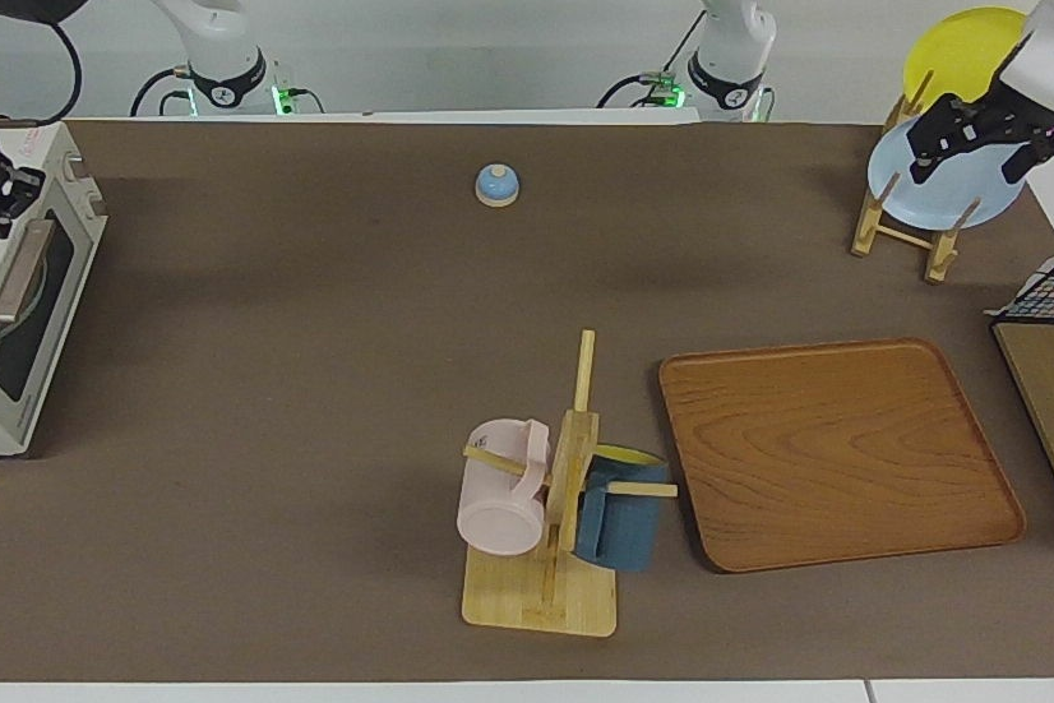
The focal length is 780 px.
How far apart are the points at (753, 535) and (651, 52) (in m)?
1.36
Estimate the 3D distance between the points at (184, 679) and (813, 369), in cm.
79.7
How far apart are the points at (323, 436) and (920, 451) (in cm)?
70.9
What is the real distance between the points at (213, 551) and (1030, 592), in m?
0.88
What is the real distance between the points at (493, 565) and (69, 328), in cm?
59.9
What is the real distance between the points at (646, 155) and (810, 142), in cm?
26.4
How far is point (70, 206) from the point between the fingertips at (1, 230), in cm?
20.2
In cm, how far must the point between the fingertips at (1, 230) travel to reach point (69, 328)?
22.3
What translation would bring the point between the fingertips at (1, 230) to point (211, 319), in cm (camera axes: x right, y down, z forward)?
13.3, 10.3, 23.4
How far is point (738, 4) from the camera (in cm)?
115.5
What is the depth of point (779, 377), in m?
0.98
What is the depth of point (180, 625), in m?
0.81
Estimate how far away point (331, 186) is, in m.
1.17
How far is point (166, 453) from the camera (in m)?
0.92
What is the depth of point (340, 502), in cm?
89.0
